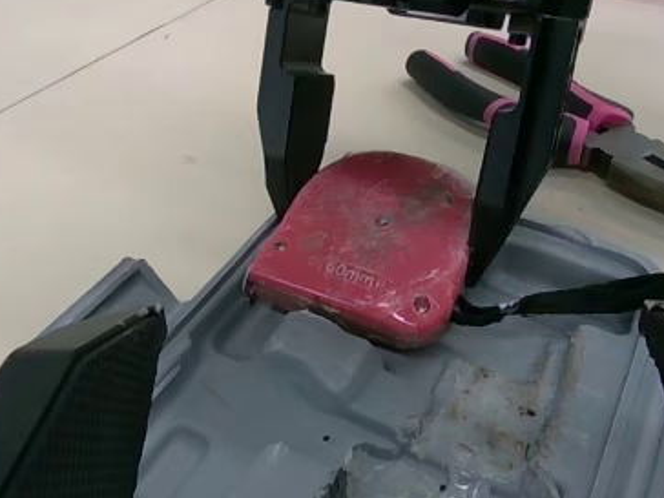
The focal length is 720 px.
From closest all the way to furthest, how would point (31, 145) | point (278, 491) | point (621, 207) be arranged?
point (278, 491), point (621, 207), point (31, 145)

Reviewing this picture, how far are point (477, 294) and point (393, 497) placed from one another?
0.07 metres

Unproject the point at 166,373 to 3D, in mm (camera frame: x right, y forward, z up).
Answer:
(-44, 191, -33)

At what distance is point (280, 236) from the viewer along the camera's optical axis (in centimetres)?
21.7

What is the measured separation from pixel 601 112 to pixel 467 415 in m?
0.16

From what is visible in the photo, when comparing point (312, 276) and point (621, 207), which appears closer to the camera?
point (312, 276)

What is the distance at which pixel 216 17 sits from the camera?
411mm

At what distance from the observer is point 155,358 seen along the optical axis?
9.9 cm

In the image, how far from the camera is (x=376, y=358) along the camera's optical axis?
0.642ft

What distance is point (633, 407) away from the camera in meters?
0.18

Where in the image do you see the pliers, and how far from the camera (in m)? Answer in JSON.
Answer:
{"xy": [590, 139], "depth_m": 0.279}

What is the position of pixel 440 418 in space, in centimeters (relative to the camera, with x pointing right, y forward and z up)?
(2.7, 18.1, -4.3)

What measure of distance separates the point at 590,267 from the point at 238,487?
12.2cm

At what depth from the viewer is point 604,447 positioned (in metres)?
0.17

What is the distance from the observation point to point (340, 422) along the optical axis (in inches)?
7.10

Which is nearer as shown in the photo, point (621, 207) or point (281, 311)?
point (281, 311)

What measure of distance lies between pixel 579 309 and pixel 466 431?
0.05 metres

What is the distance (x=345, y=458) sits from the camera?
0.567ft
